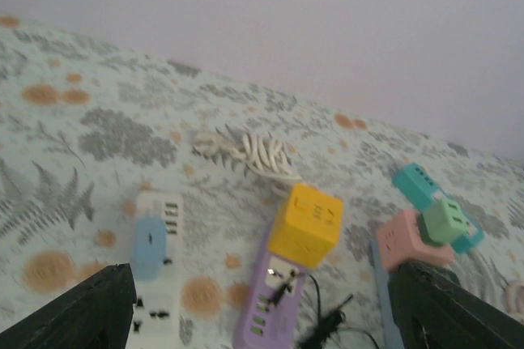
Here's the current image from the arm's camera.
In a horizontally flipped copy of this photo, which side of the pale blue plug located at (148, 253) would the purple power strip be on: left or right?
[A] left
[B] right
-> A
If a card slides sideways across the lens and the pale blue plug is still visible after the purple power strip is hidden, which side did the card come from, right or left?
[A] left
[B] right
-> B
Scrolling through this picture from its lower end, which of the purple power strip or the pale blue plug do you come across first?
[A] the pale blue plug
[B] the purple power strip
-> B
